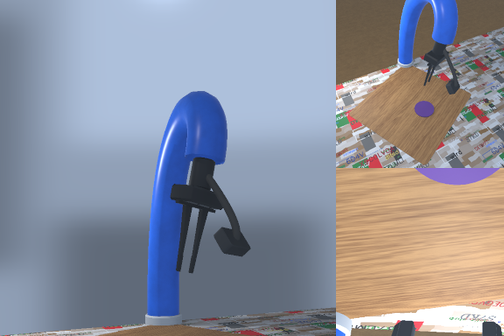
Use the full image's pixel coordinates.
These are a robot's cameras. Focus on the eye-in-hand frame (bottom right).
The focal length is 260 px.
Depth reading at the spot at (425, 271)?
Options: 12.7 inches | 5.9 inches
12.7 inches
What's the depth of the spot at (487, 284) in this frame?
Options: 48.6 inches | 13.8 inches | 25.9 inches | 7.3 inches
13.8 inches
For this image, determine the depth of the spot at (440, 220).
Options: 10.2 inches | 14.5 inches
10.2 inches
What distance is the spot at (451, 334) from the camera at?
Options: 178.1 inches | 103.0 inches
103.0 inches
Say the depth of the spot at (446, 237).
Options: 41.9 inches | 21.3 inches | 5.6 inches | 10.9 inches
10.9 inches
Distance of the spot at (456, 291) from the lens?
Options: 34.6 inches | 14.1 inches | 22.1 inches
14.1 inches
